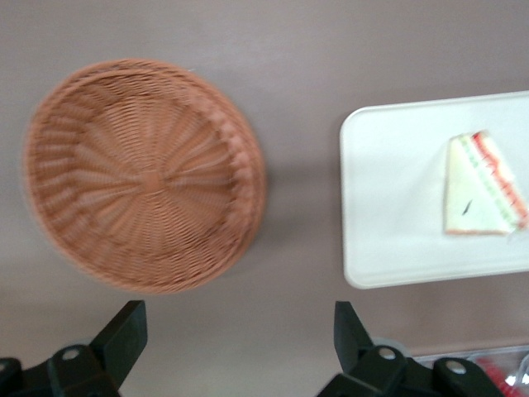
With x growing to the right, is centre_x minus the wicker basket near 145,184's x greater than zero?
yes
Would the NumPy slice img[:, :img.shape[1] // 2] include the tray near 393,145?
no
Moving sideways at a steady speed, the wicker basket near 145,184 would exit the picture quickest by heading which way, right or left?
left
